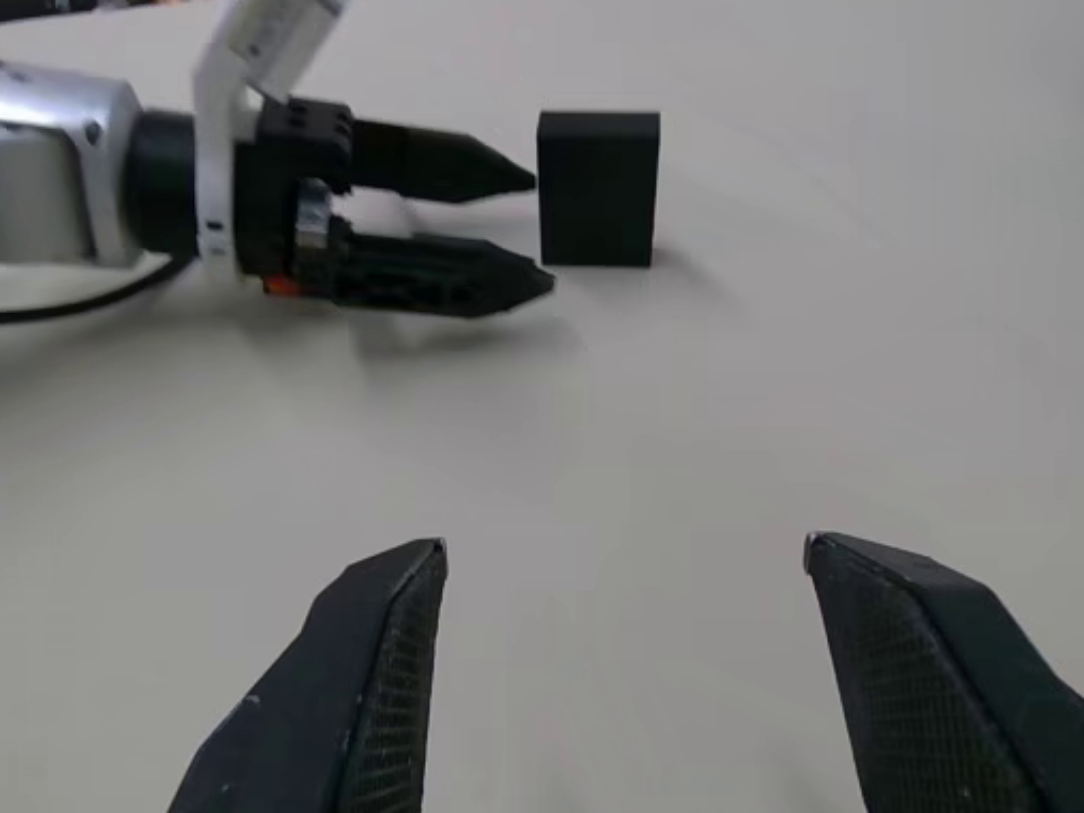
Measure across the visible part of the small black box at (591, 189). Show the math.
Actual span ≈ 4.3 cm
Opposite edges: (539, 189), (655, 189)
Span in pixels = 655 - 539 = 116 px
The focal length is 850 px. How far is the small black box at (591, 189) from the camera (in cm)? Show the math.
Depth = focal length * actual span / span in pixels = 850 * 4.3 / 116 = 31.5 cm
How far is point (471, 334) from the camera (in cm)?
30.9
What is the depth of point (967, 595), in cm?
7.6
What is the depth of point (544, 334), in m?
0.308
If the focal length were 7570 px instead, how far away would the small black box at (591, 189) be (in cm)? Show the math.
Depth = focal length * actual span / span in pixels = 7570 * 4.3 / 116 = 280.6 cm
